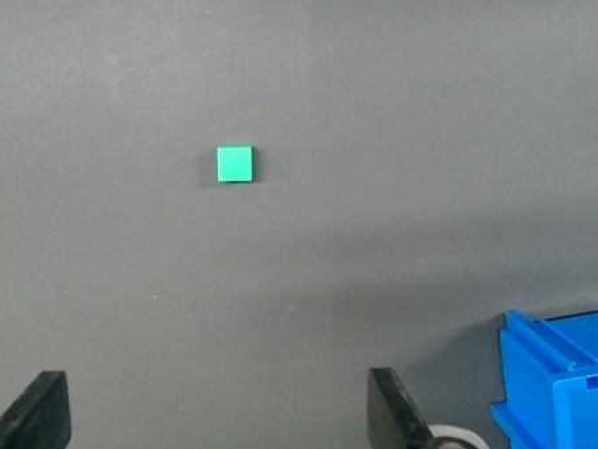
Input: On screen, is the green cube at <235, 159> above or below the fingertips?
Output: Above
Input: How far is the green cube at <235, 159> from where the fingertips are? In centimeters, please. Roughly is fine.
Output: Approximately 41 cm
